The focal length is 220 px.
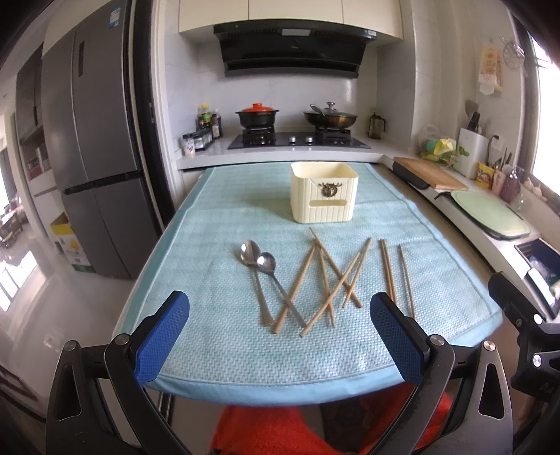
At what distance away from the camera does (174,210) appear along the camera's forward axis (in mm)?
1023

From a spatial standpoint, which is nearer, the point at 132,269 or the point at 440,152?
the point at 440,152

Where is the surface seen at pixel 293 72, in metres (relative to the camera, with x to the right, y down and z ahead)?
(0.099, -1.037, 1.133)

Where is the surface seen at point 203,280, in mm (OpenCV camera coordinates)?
(-149, 96, 408)

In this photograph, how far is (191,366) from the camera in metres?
0.259

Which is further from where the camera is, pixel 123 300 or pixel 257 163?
pixel 123 300

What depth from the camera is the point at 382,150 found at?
1023 mm

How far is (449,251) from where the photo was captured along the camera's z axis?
44.4 centimetres

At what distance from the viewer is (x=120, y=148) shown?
81.1cm

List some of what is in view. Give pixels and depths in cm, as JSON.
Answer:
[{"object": "single chopstick", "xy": [406, 280], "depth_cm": 37.9}, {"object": "cream ribbed box", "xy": [324, 192], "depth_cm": 51.2}, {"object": "stove", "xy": [298, 140], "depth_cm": 113.9}, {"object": "light blue cloth", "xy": [245, 353], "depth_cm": 28.1}]

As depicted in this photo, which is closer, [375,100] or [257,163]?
[257,163]

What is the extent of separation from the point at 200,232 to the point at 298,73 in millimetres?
1309

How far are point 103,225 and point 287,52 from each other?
1.587 metres

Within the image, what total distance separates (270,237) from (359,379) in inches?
14.39

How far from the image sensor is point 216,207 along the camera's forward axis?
0.653 meters

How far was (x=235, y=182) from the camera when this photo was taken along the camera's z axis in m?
0.814

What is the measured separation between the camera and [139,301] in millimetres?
351

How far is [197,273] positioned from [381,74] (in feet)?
5.425
